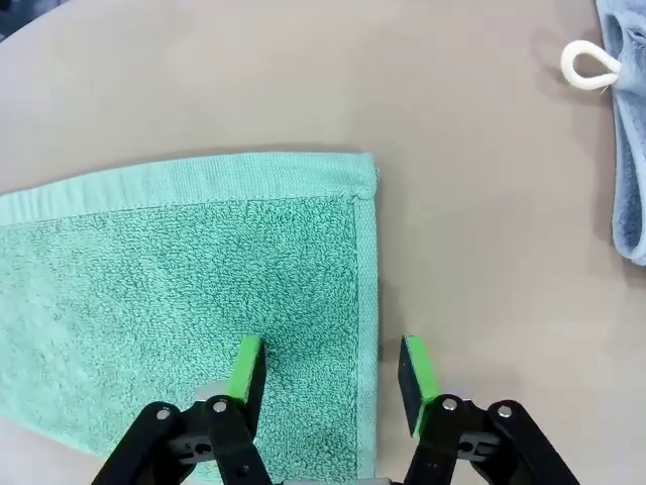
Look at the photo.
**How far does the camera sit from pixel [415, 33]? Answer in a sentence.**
I'd say 128mm.

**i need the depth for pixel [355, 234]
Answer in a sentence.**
That's 146mm.

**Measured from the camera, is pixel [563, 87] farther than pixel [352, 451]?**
No

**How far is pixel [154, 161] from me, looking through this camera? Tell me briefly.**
Roughly 150mm from the viewpoint.

